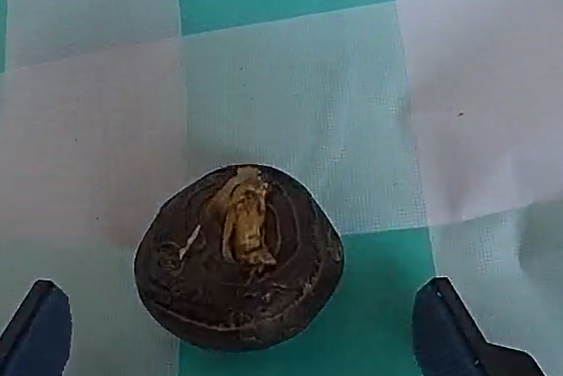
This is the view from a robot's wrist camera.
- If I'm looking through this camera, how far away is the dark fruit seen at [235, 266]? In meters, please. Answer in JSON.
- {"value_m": 0.116}
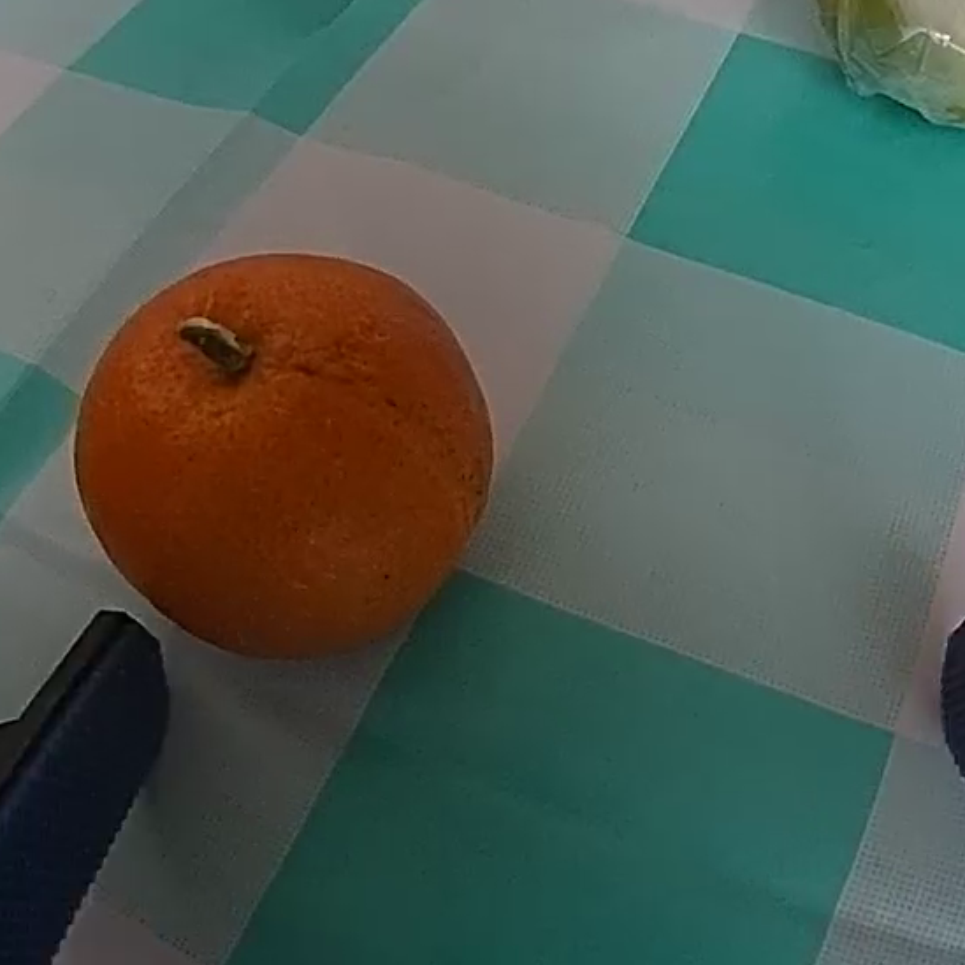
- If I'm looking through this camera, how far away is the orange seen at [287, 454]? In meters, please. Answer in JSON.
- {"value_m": 0.101}
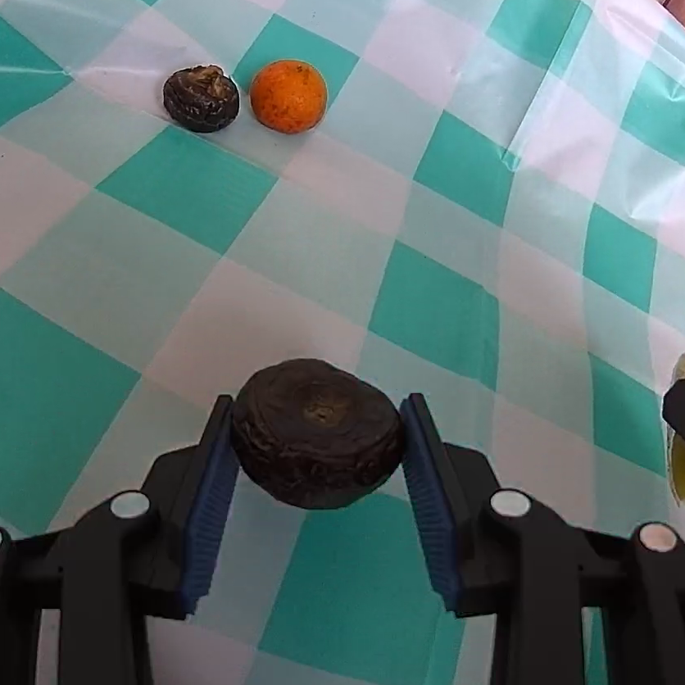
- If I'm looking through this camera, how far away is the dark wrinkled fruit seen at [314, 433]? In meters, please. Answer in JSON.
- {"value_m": 0.106}
